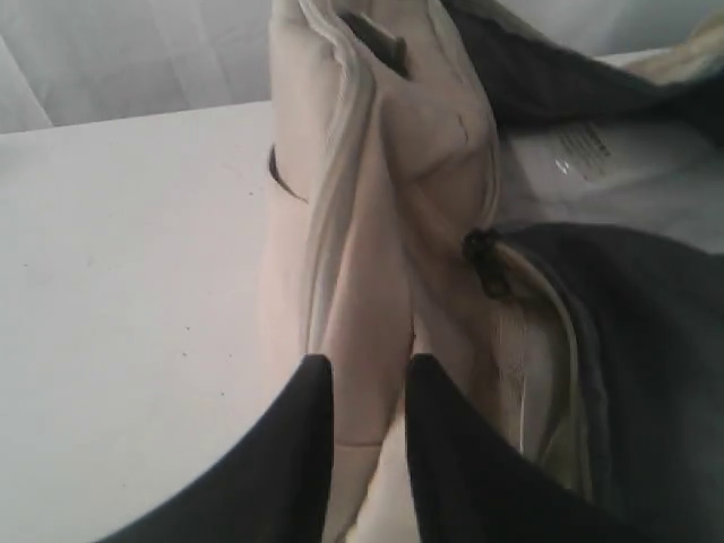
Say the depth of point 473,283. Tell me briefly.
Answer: About 240 millimeters from the camera.
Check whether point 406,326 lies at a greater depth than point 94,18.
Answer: Nope
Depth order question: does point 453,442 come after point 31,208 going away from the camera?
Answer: Nope
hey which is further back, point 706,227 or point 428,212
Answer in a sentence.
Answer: It's point 706,227.
